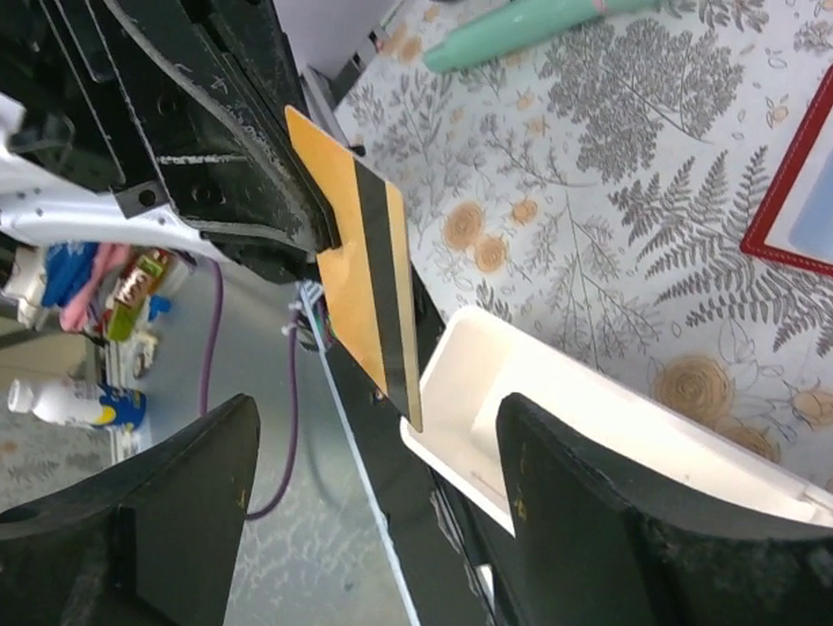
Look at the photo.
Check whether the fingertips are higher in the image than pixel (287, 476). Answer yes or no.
Yes.
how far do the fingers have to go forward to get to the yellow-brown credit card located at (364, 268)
0.030 meters.
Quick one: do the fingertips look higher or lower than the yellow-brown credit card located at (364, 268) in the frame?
Lower.
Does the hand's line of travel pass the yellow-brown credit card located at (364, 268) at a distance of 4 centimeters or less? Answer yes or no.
Yes.
